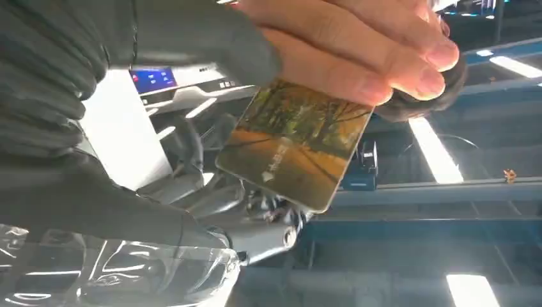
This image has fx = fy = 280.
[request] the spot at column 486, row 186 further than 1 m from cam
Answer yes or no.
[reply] Yes
